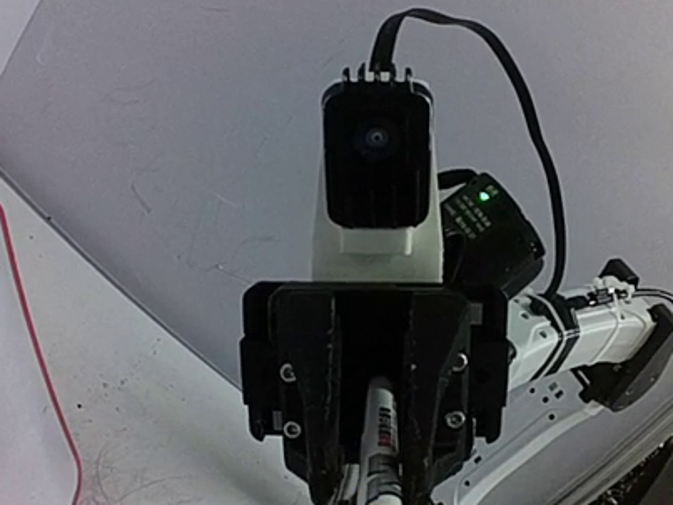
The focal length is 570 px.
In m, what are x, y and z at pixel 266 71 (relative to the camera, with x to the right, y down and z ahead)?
(-0.086, -0.216, 0.657)

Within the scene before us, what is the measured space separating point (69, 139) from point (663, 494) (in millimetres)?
1387

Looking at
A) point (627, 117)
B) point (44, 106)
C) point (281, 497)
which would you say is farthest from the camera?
point (44, 106)

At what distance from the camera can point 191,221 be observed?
73.1 cm

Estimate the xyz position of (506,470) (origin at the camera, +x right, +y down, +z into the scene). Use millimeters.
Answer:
(168, 220, 526)

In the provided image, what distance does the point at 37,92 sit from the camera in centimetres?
72.1

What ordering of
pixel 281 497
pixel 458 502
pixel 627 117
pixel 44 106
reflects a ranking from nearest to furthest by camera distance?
pixel 458 502
pixel 627 117
pixel 281 497
pixel 44 106

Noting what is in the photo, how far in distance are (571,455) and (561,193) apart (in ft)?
1.268

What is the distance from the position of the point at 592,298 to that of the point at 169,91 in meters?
0.552

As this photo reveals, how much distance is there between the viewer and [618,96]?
23.13 inches

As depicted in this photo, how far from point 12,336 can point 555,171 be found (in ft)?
1.892

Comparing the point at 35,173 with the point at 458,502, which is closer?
the point at 458,502

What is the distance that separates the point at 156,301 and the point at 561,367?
1.839 ft

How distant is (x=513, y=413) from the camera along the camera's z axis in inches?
20.64

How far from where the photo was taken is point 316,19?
24.75 inches

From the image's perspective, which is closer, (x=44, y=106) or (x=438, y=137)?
(x=438, y=137)

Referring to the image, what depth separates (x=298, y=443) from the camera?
188mm

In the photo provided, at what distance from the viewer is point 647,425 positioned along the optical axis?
697mm

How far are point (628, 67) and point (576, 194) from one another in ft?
0.543

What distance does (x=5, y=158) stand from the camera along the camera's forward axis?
0.756 meters

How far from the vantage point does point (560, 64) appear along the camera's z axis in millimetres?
591

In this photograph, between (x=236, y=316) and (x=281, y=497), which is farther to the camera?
(x=236, y=316)

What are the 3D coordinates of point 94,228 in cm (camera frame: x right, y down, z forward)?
(-34.4, -3.3, 76.0)
